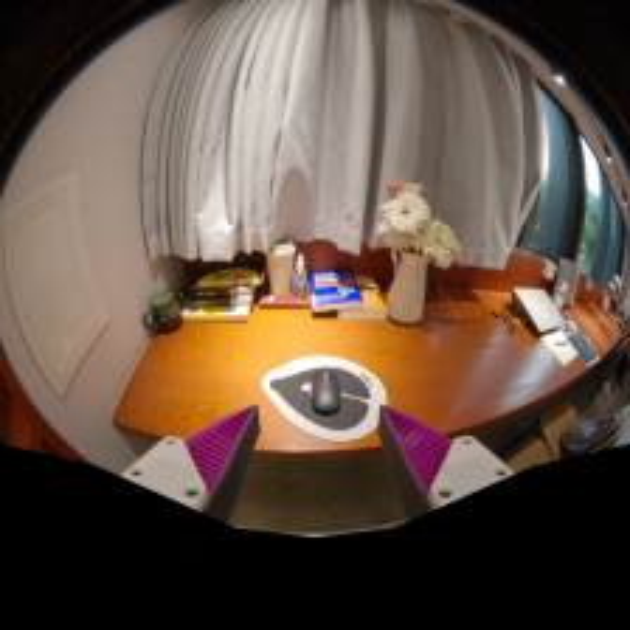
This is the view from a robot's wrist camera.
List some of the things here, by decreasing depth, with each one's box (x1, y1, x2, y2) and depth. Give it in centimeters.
- blue book: [309, 267, 363, 312], 74.5 cm
- black cable: [428, 267, 487, 323], 74.5 cm
- clear bottle: [292, 253, 307, 298], 72.2 cm
- white flower vase: [388, 250, 430, 323], 67.5 cm
- dark green mug: [143, 290, 183, 332], 58.9 cm
- white flower: [385, 231, 413, 250], 57.5 cm
- white flower: [413, 219, 461, 267], 53.1 cm
- white flower: [380, 191, 430, 233], 51.9 cm
- white and black mouse pad: [262, 357, 388, 442], 50.8 cm
- black computer mouse: [312, 368, 340, 413], 48.4 cm
- white router box: [430, 436, 515, 509], 7.1 cm
- white router box: [121, 436, 208, 512], 7.0 cm

